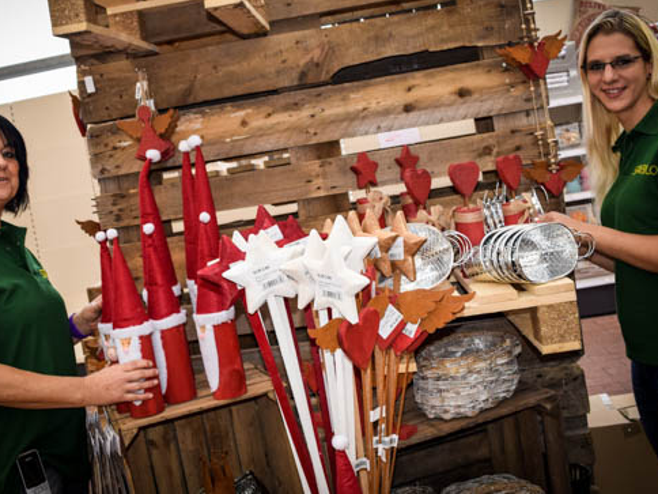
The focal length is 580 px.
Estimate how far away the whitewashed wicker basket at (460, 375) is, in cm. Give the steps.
Edge pixels: (413, 375), (520, 375)
True size ≈ 32.2 cm
Apparent size = 520 - 413 = 107 px
Depth = focal length * true size / apparent size = 580 * 32.2 / 107 = 174.5 cm
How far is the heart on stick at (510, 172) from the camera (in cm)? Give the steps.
Edge pixels: (511, 153), (511, 191)
True size ≈ 12.6 cm
Apparent size = 191 - 153 = 38 px
Depth = focal length * true size / apparent size = 580 * 12.6 / 38 = 192.3 cm
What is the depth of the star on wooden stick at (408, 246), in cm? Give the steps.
Edge pixels: (397, 211), (397, 282)
True size ≈ 15.0 cm
Apparent size = 282 - 211 = 71 px
Depth = focal length * true size / apparent size = 580 * 15.0 / 71 = 122.5 cm
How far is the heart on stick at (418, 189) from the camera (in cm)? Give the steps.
Edge pixels: (419, 168), (419, 207)
True size ≈ 12.9 cm
Apparent size = 207 - 168 = 39 px
Depth = focal length * true size / apparent size = 580 * 12.9 / 39 = 191.8 cm
